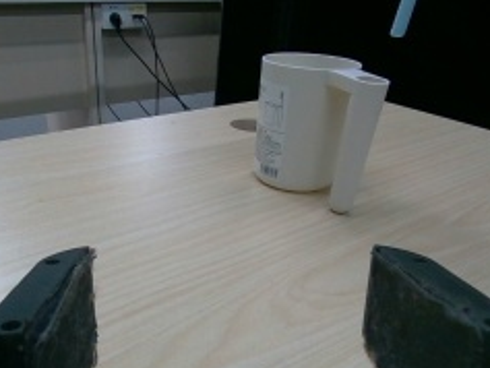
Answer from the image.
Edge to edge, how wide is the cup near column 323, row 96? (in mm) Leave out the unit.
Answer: 88
